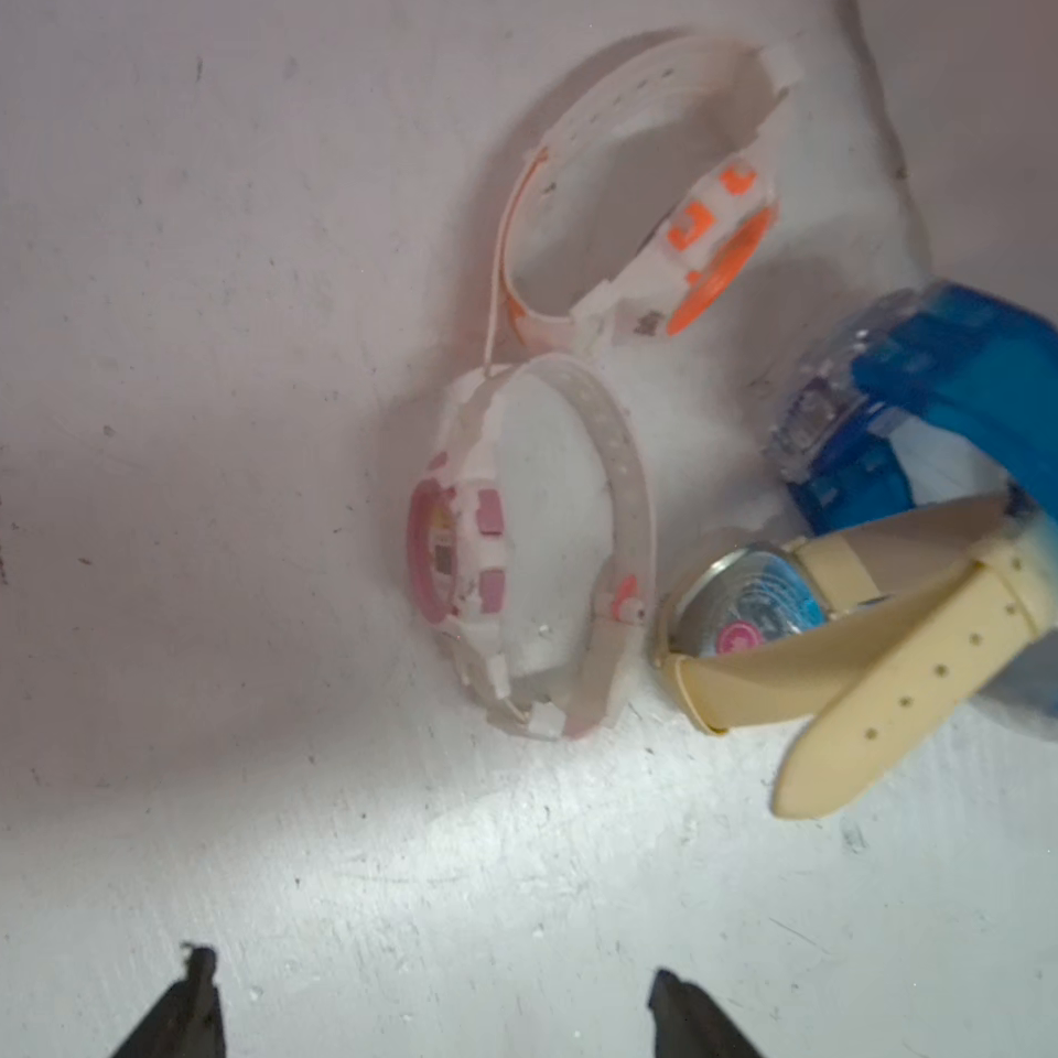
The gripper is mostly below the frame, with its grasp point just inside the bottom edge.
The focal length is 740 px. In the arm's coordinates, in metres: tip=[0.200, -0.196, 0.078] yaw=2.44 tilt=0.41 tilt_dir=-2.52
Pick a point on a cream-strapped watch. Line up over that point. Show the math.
Cream-strapped watch: at (715, 78)
Spot straight below the gripper: (395, 825)
Error right in the picture ≈ 0.067 m
Error up in the picture ≈ 0.146 m
Picture right, in the arm's axes = (cos(yaw), sin(yaw)) = (cos(2.44), sin(2.44)) = (-0.764, 0.645)
Picture up, in the arm's axes = (-sin(yaw), cos(yaw)) = (-0.645, -0.764)
Move = error right × picture right + error up × picture up = 0.067 × (-0.764, 0.645) + 0.146 × (-0.645, -0.764) = (-0.145, -0.068) m
Target = tip + move = (0.200, -0.196) + (-0.145, -0.068) = (0.055, -0.264) m
Length of the move = √((-0.145)² + (-0.068)²) = 0.160 m
Lined up already (within 0.02 m)? 0.160 ≥ 0.02, so no
